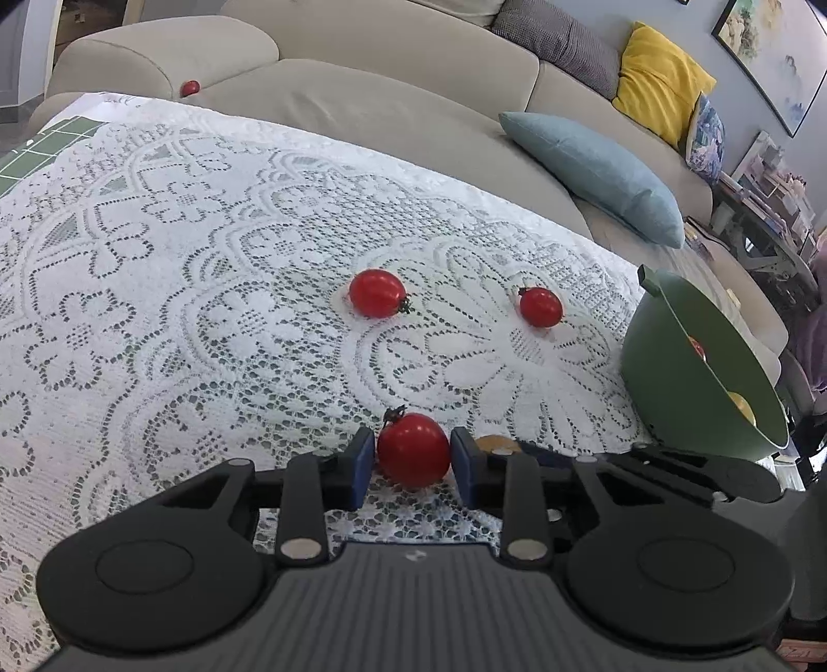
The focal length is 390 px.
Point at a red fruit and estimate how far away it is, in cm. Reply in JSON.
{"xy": [377, 292], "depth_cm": 21.2}
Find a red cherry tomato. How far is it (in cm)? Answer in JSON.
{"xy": [412, 446], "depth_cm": 13.8}
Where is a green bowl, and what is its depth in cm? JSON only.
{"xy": [678, 395], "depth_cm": 21.9}
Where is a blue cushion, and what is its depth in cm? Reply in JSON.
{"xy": [604, 173], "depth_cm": 63.6}
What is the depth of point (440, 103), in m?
0.741
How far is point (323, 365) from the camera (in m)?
0.191
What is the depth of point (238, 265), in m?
0.212
